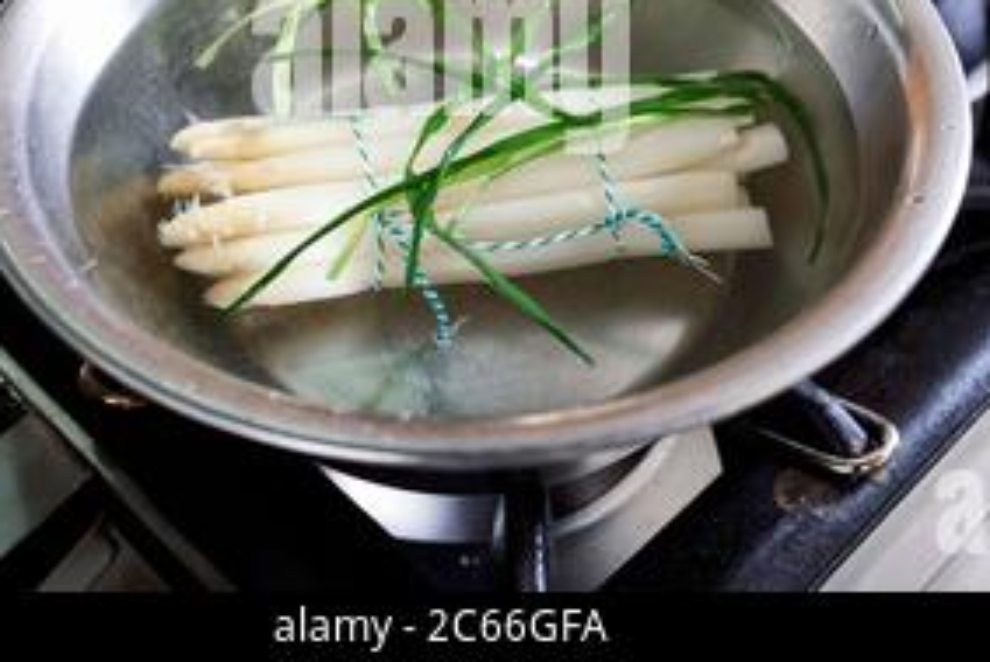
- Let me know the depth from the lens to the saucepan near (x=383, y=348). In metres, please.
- Approximately 0.718 metres.
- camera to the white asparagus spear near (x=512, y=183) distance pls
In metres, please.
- Approximately 0.749 metres.
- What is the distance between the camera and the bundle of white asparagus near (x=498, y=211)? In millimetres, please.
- It's 739 millimetres away.
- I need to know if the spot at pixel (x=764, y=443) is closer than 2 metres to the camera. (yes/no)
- yes
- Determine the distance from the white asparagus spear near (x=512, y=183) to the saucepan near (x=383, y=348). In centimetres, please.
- They're about 7.2 centimetres apart.
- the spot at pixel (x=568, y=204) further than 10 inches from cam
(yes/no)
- yes
